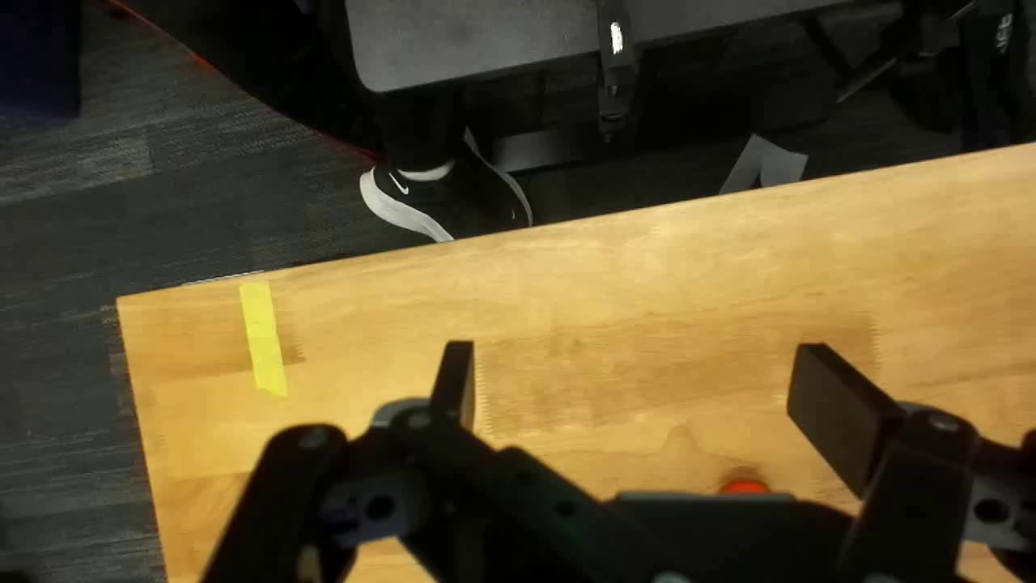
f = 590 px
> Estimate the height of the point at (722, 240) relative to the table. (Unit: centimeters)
0.0 cm
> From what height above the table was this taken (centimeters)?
42.5 cm
